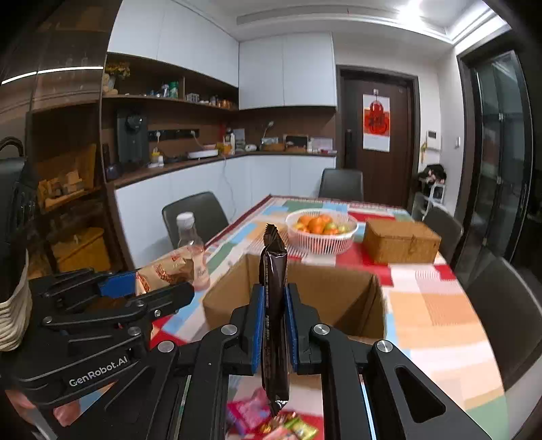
does pixel (412, 228) sit further than 4.1 ft away from the lens
Write 1 for yes and 0 for no.
=> 0
depth check: the dark brown snack bar at (274, 305) vs the open cardboard box at (342, 294), which is farther
=> open cardboard box
What depth would a depth sensor at the camera report for pixel (197, 159) (feet)? Digits only.
=> 4.5
Which one's further back, pixel (292, 160) or pixel (418, 248)?
=> pixel (292, 160)
Say whether pixel (328, 77) sits closer to the lens than pixel (386, 159) does. Write 1 for yes and 0 for no.
=> 1
